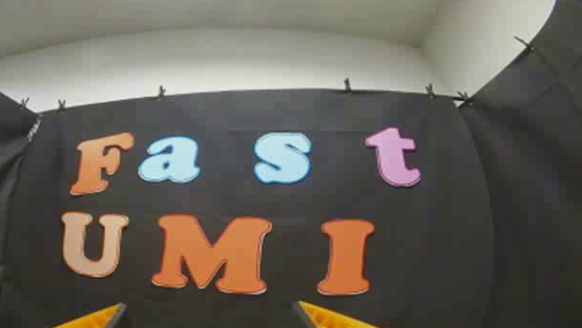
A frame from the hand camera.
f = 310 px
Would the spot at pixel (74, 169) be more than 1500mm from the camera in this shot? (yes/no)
no
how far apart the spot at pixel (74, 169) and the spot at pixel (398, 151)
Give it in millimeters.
approximately 1150mm
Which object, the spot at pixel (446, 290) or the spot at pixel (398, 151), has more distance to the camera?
the spot at pixel (398, 151)
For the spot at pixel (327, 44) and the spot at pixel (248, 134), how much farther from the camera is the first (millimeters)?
approximately 1130mm
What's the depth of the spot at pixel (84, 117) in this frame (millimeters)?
approximately 1019mm
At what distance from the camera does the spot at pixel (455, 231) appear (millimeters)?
approximately 950mm
